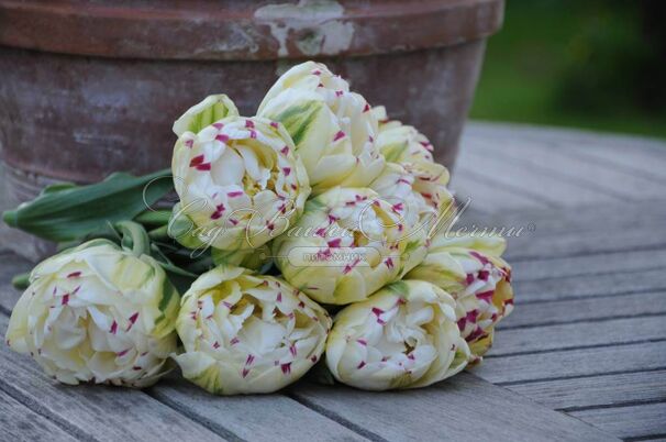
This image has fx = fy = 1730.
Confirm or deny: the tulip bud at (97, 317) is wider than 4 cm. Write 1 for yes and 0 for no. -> 1
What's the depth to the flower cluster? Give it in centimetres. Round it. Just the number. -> 76
